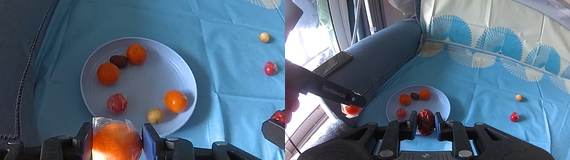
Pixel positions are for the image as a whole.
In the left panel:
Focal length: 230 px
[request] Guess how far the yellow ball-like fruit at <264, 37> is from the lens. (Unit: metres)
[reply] Close to 0.491 metres.
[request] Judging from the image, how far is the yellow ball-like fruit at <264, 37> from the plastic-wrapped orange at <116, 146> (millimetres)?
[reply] Somewhere around 539 millimetres.
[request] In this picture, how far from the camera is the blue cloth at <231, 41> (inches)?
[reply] About 19.3 inches.
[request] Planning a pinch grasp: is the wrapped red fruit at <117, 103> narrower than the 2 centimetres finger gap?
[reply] No.
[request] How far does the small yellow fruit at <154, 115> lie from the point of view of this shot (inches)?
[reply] 13.5 inches, roughly.
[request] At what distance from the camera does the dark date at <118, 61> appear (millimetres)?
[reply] Maybe 404 millimetres.
